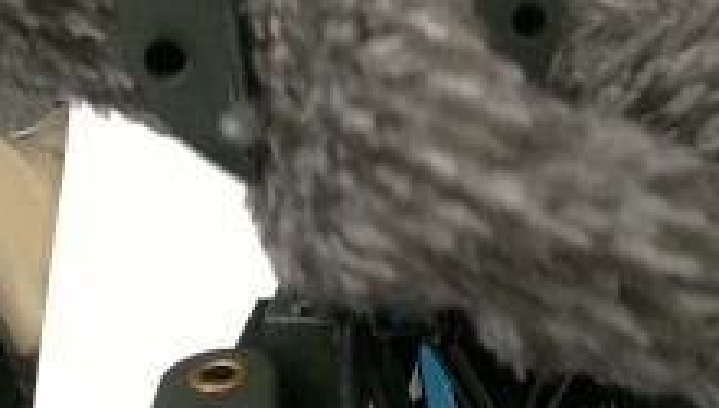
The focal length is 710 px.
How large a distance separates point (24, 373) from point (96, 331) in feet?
0.464

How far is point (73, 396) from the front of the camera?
0.143 m

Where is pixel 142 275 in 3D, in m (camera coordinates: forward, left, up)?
(0.156, 0.046, -0.015)

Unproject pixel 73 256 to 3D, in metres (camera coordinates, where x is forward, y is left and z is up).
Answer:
(0.161, 0.062, -0.011)

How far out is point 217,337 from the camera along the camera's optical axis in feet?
0.475

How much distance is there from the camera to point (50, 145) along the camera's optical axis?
1.080ft

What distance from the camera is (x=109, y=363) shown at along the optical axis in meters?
0.146

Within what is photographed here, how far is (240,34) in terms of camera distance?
5.8 cm

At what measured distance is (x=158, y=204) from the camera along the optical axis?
0.166m

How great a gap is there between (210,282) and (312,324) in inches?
3.30

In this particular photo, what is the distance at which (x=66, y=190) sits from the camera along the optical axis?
0.172 meters

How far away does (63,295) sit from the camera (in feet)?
0.512
